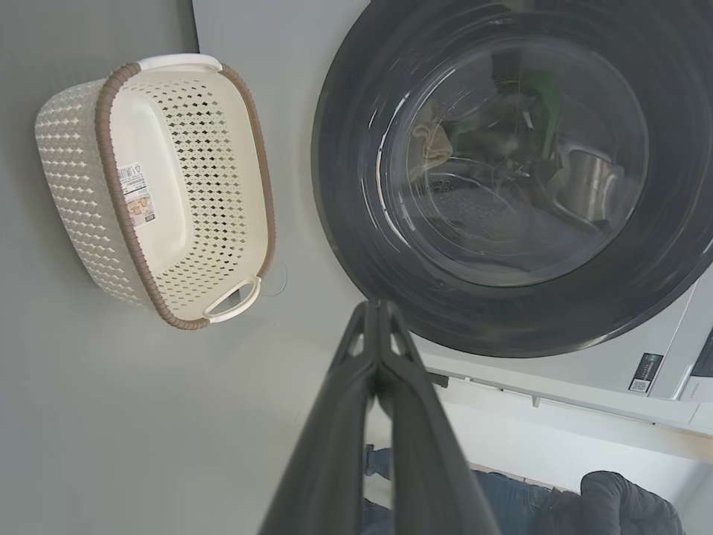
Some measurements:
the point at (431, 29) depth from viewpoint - 0.387 m
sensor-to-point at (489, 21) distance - 0.374 m
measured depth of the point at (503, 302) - 0.487 m
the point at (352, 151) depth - 0.475 m
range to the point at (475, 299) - 0.498 m
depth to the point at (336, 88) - 0.425 m
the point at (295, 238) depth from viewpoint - 0.561 m
